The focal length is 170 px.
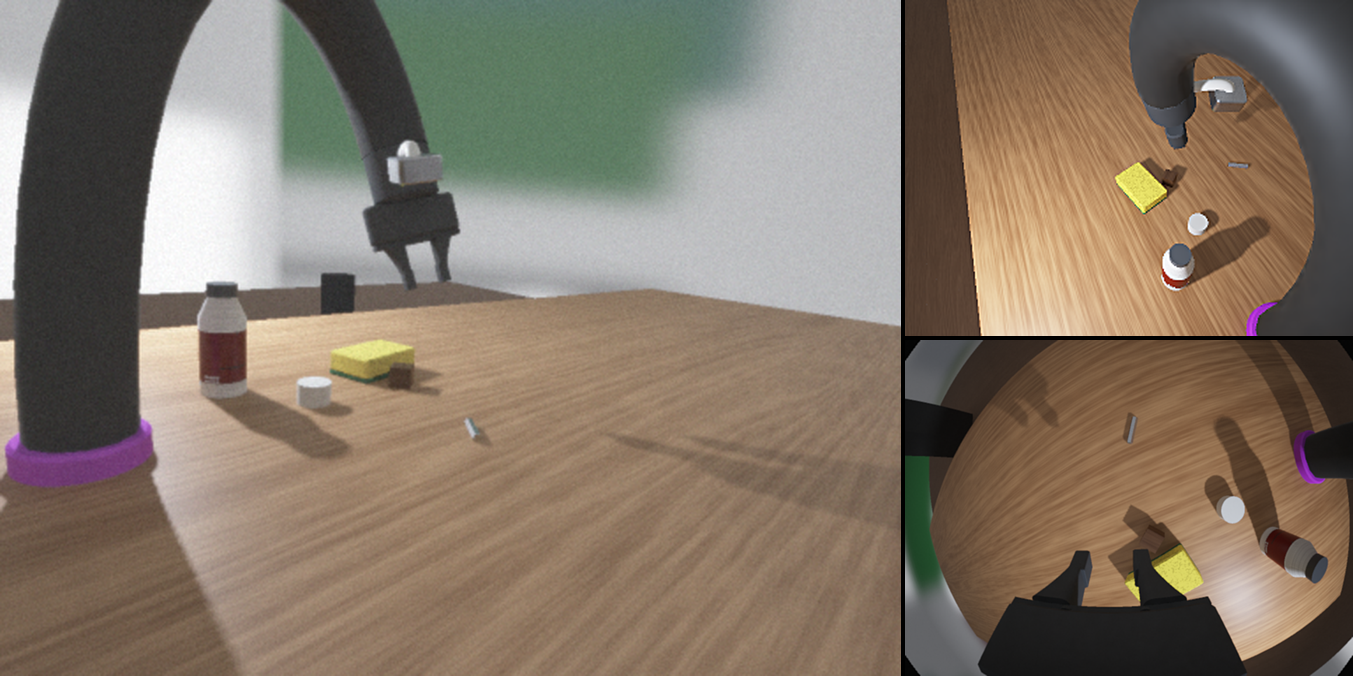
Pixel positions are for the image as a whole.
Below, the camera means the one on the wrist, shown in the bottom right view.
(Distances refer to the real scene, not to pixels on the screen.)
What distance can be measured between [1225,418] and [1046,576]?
0.412 m

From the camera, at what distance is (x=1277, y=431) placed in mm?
167

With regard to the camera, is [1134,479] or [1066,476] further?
[1066,476]

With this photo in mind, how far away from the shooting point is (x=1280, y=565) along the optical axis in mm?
139

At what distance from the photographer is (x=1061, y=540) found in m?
0.263

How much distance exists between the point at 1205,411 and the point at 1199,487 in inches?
4.44

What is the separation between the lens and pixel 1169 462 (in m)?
0.213

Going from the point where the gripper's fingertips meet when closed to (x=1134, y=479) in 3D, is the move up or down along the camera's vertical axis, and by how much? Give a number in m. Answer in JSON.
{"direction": "up", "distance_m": 0.075}

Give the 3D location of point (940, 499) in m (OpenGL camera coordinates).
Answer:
(-0.911, 0.042, -0.426)

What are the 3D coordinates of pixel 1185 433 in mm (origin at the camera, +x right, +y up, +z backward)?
(77, 102, -203)

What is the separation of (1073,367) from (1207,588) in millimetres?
456

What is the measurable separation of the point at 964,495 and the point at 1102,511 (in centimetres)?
49.5

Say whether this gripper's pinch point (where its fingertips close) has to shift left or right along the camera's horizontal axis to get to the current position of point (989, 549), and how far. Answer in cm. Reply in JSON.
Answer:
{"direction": "left", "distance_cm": 36.2}

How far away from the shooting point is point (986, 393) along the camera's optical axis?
1.072 m

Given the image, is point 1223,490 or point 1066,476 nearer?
point 1223,490

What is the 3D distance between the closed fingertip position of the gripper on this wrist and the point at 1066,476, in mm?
181

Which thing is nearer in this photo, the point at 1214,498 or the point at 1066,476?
the point at 1214,498

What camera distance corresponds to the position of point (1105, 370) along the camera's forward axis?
0.701 ft

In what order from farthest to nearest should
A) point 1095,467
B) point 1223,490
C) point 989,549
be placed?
point 989,549 > point 1095,467 > point 1223,490

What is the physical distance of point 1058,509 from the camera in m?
0.257

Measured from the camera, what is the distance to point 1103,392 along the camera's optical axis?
21.9 cm

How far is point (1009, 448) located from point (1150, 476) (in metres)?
0.296

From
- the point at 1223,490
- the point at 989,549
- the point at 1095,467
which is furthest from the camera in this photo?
the point at 989,549

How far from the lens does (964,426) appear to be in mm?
1027

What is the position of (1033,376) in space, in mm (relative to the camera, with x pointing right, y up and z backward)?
(-212, 292, -245)

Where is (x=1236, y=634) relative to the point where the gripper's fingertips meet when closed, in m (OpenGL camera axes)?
(0.224, -0.214, -0.100)

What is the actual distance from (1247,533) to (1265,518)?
0.039m
